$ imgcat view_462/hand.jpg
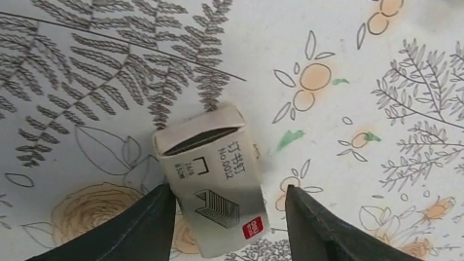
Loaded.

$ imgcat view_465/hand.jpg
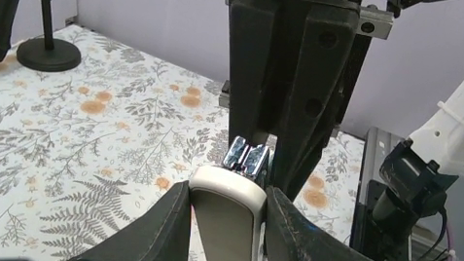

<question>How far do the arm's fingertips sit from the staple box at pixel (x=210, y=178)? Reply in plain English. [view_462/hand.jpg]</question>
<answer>Distance from the fingertips to the staple box at pixel (x=210, y=178): 0.7 inches.</answer>
